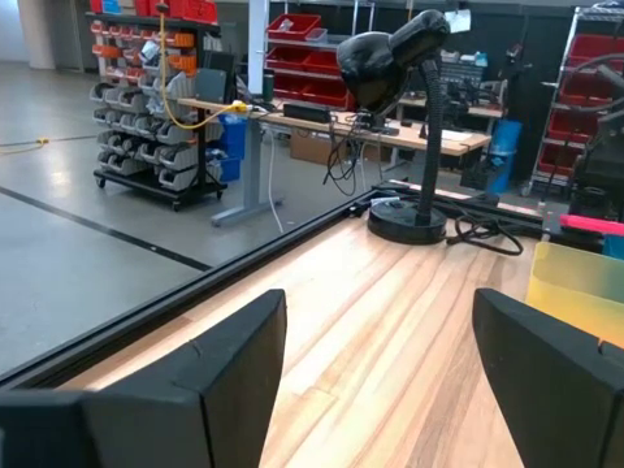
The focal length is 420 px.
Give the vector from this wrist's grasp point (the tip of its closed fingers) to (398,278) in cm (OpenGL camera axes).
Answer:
(9.0, -3.6, -41.1)

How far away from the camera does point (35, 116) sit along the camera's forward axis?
5.465 meters

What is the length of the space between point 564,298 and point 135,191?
11.613 feet

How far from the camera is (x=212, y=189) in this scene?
11.097 ft

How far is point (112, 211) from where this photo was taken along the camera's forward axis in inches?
120.38

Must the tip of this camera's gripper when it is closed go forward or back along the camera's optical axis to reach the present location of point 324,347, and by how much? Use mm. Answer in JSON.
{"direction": "forward", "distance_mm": 276}

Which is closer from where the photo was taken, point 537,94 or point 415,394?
point 415,394

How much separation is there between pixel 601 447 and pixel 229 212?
3062 mm

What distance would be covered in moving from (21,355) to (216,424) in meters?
1.932

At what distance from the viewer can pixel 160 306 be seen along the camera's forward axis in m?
0.408

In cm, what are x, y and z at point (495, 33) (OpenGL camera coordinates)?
(198.9, 217.3, -439.7)

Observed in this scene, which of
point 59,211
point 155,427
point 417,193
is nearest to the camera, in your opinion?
point 155,427

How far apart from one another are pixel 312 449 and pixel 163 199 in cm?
331.7

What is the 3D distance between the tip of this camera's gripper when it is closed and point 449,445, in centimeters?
23.5

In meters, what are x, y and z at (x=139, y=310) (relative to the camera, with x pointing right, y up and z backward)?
(-0.158, -0.070, -0.401)

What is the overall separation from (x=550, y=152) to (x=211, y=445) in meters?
5.046

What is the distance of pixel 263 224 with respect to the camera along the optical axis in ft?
10.003

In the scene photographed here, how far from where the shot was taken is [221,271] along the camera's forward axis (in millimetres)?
480

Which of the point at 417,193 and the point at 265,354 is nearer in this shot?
the point at 265,354

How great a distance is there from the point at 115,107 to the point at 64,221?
3.061ft

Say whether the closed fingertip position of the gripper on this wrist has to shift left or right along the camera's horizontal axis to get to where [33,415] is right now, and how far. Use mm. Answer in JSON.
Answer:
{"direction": "left", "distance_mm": 42}

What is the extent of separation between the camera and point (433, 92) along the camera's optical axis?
1.920 feet

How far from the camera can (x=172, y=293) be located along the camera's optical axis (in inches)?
17.01

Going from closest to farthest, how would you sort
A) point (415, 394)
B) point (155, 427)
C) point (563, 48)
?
1. point (155, 427)
2. point (415, 394)
3. point (563, 48)

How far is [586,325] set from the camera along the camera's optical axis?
373mm

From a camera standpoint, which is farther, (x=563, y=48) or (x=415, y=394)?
(x=563, y=48)

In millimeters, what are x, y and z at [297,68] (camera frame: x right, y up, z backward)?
(-180, 2091, -5352)
